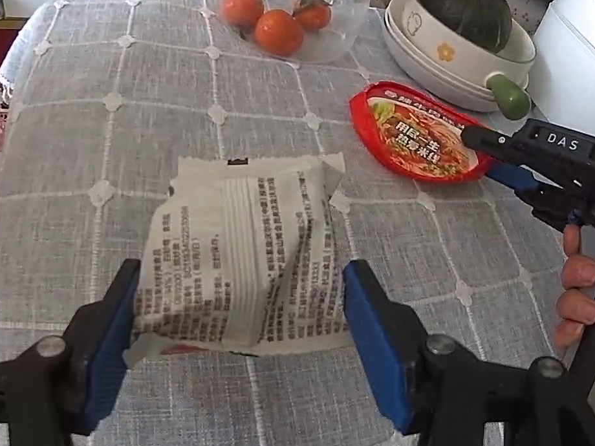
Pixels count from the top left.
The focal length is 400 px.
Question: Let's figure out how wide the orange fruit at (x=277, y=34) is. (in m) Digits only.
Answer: 0.043

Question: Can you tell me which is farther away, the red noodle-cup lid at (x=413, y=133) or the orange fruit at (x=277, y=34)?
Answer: orange fruit

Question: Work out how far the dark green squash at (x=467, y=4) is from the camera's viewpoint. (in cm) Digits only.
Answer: 30.6

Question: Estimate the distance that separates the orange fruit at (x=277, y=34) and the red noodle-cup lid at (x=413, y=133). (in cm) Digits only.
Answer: 13.9

